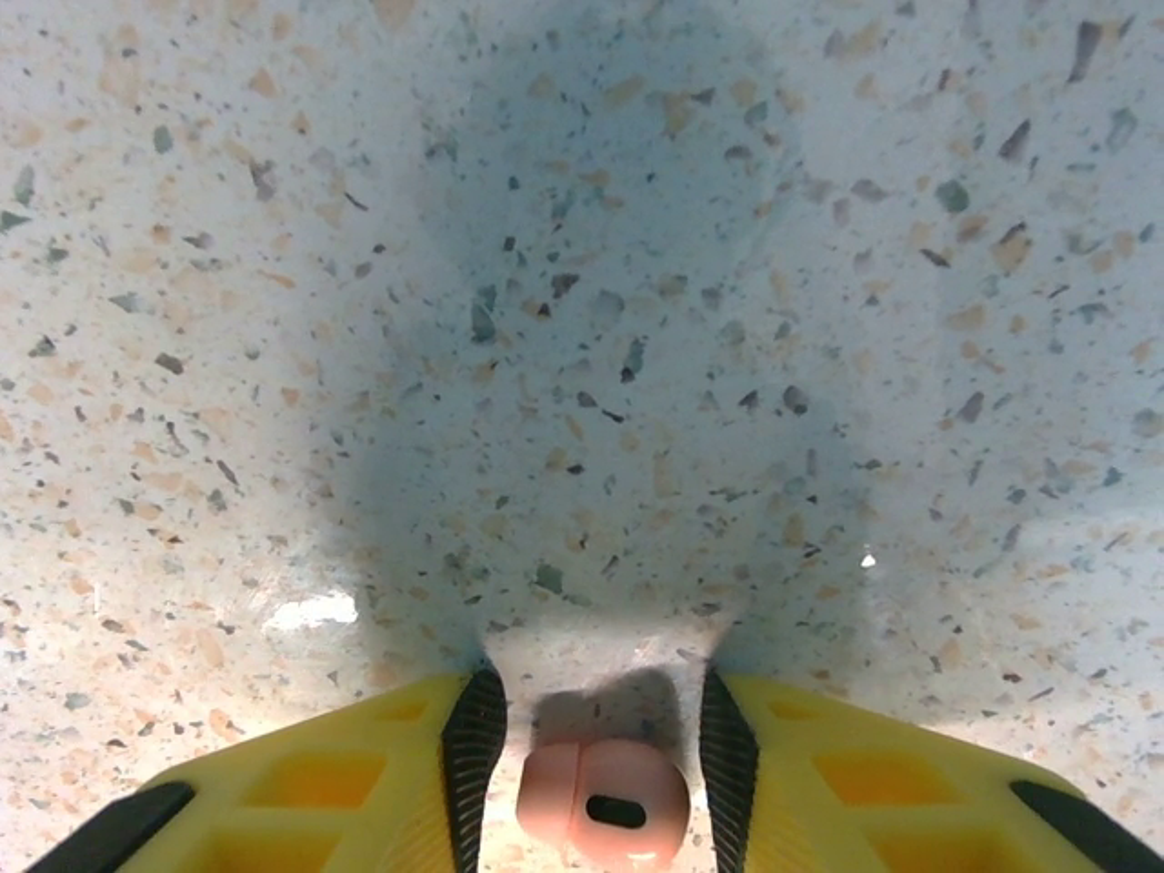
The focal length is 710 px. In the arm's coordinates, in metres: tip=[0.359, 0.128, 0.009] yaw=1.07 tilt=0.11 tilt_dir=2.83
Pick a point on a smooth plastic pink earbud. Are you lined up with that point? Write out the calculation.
Smooth plastic pink earbud: pixel (612, 799)
Going straight down, the gripper lands at: (595, 708)
Offset right in the image: about 0.002 m
Offset up in the image: about -0.004 m
Image right, in the arm's axes = (cos(yaw), sin(yaw)) = (cos(1.07), sin(1.07)) = (0.480, 0.877)
Image up, in the arm's axes = (-sin(yaw), cos(yaw)) = (-0.877, 0.480)
Move = offset right * image right + offset up * image up = 0.002 * (0.480, 0.877) + (-0.004) * (-0.877, 0.480) = (0.004, 0.000) m
New position = tip + move = (0.359, 0.128) + (0.004, 0.000) = (0.363, 0.128) m
Length of the move = sqrt(0.004^2 + 0.000^2) = 0.004 m
Lined up (within 0.02 m)? 0.004 < 0.02, so yes
